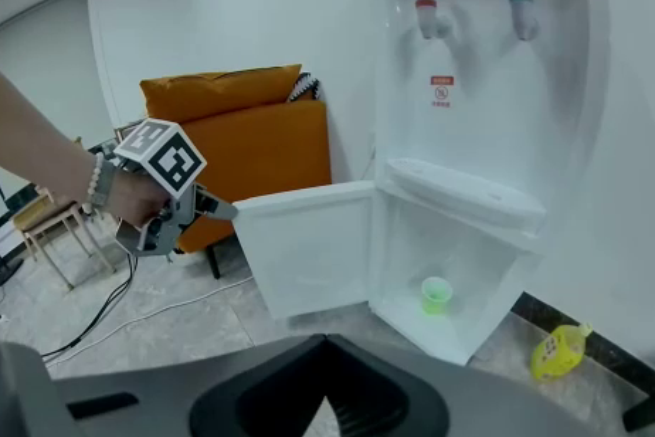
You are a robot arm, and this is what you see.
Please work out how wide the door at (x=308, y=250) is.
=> Roughly 25.0 cm
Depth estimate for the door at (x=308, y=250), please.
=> Roughly 42.4 cm
